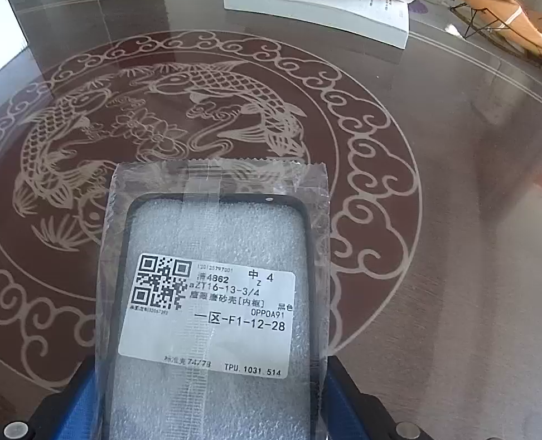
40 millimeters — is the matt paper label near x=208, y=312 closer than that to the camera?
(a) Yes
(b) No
(b) No
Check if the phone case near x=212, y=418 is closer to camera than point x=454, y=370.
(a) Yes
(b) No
(a) Yes
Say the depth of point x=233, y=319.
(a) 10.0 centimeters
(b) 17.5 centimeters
(a) 10.0 centimeters
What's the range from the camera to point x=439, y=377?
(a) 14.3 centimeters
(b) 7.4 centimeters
(a) 14.3 centimeters
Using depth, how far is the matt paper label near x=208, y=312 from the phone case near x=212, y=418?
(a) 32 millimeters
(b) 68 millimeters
(a) 32 millimeters
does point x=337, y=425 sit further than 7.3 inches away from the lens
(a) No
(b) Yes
(a) No
